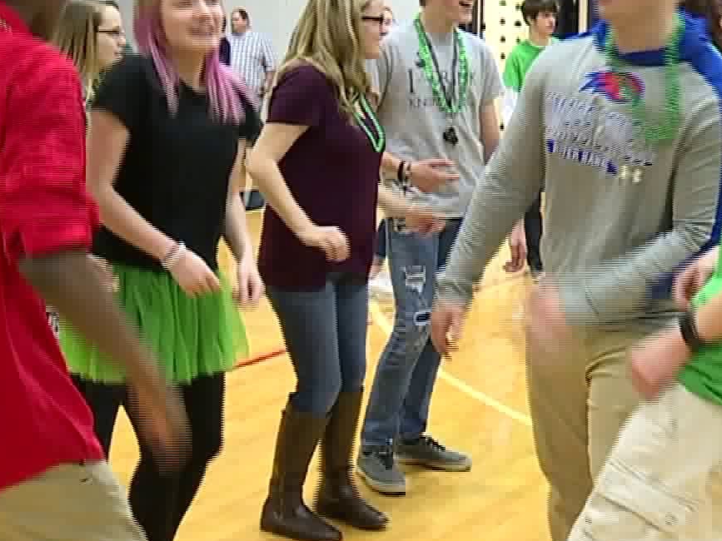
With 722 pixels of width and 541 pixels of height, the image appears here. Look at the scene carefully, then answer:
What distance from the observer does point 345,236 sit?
12.6ft

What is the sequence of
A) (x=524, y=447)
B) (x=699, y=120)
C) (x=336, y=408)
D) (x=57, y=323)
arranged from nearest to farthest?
(x=699, y=120)
(x=57, y=323)
(x=336, y=408)
(x=524, y=447)

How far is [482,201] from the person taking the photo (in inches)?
115

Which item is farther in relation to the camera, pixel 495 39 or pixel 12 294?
pixel 495 39

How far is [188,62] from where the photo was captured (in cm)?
325

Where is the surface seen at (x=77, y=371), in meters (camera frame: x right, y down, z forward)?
(-0.66, 0.24, 3.21)

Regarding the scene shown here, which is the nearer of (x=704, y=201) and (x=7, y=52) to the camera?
(x=7, y=52)

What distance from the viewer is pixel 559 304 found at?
106 inches

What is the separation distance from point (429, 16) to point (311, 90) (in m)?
0.81

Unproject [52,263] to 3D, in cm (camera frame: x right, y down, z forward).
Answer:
(-45, -1, 199)

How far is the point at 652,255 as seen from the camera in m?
2.63

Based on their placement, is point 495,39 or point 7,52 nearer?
point 7,52

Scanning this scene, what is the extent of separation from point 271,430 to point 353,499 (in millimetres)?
1148

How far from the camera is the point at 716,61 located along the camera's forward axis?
8.76ft

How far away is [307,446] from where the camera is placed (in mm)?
4068

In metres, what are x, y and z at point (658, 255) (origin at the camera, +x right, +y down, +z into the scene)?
(0.59, -0.03, 2.62)

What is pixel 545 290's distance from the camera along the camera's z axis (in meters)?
2.69

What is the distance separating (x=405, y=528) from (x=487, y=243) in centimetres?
167

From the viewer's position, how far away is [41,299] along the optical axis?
6.86ft

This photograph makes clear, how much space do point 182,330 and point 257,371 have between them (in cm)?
319

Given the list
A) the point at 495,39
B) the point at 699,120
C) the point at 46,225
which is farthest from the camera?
the point at 495,39

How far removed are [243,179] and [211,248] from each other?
0.42m

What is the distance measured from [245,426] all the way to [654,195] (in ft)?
10.2
